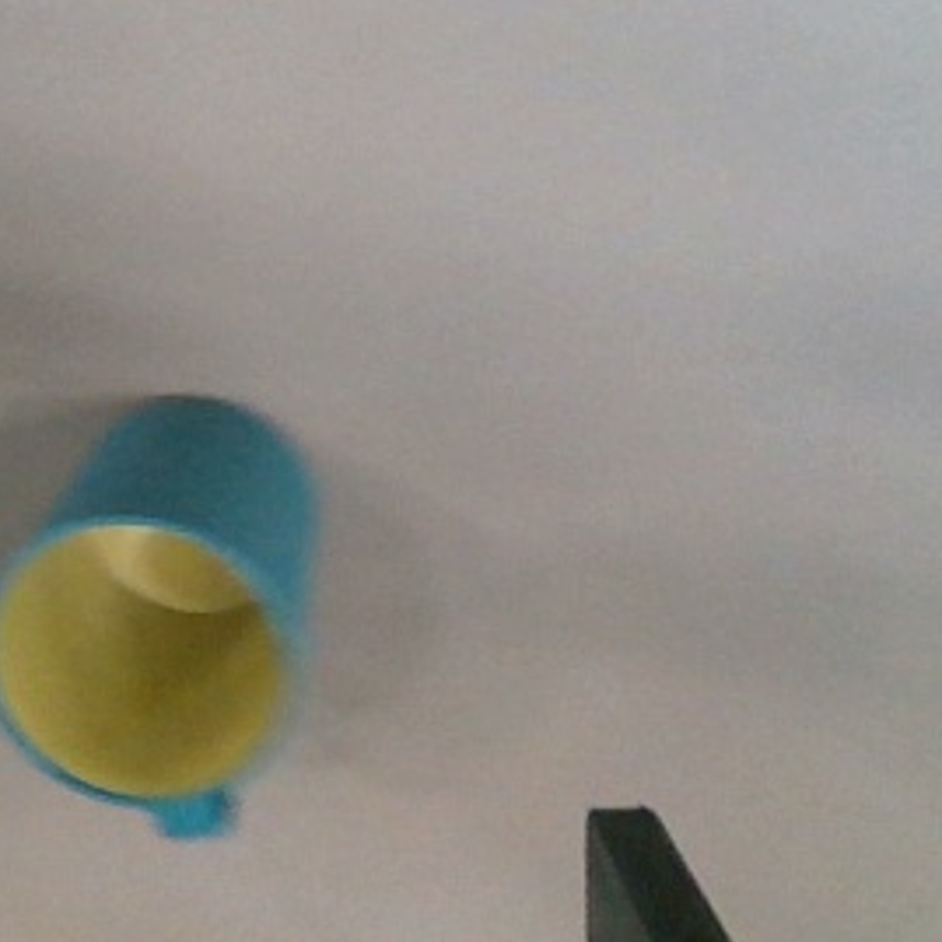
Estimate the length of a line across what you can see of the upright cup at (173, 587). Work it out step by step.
Physical size ≈ 11.5 cm
Opposite edges: (71, 783), (261, 420)
Apparent size = √((261 − 71)² + (783 − 420)²) = 410 px
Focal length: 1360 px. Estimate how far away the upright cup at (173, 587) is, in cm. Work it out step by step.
Distance from the camera = focal length × physical size / apparent size = 1360 × 11.5 / 410 = 38.1 cm
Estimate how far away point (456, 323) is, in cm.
39.6
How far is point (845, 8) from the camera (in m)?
0.36
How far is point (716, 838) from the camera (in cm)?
43.9
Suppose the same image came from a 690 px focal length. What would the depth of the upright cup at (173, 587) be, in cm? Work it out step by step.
Distance from the camera = focal length × physical size / apparent size = 690 × 11.5 / 410 = 19.4 cm
